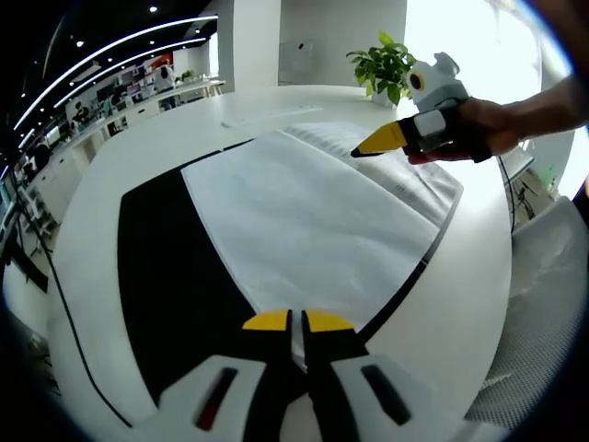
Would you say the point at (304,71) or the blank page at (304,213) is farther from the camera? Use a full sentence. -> Measured from the camera, the farther of the point at (304,71) and the blank page at (304,213) is the point at (304,71).
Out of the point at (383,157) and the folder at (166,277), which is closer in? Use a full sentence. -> From the camera's viewpoint, the closer of the point at (383,157) and the folder at (166,277) is the folder at (166,277).
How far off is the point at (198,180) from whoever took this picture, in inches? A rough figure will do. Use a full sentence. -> The point at (198,180) appears at a camera distance of 9 inches.
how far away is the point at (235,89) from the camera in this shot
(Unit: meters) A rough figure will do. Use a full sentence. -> Looking through the camera, the point at (235,89) is about 2.13 meters away.
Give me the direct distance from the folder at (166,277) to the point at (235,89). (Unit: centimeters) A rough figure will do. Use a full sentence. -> The real-world distance between the folder at (166,277) and the point at (235,89) is approximately 283 centimeters.
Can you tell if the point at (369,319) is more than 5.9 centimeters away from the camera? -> Yes.
